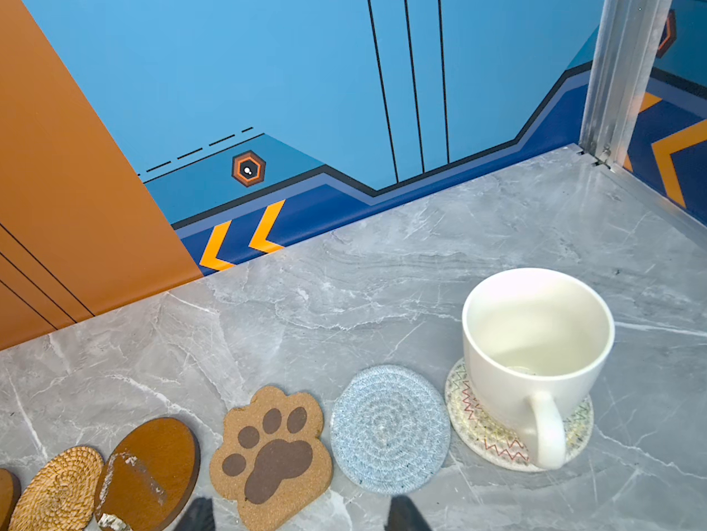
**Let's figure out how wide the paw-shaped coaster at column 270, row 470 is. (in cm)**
~11 cm

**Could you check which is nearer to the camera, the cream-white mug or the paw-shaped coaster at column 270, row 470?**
the cream-white mug

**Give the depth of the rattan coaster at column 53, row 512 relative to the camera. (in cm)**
~38 cm

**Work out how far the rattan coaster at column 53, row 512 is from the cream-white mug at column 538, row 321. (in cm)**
~48 cm

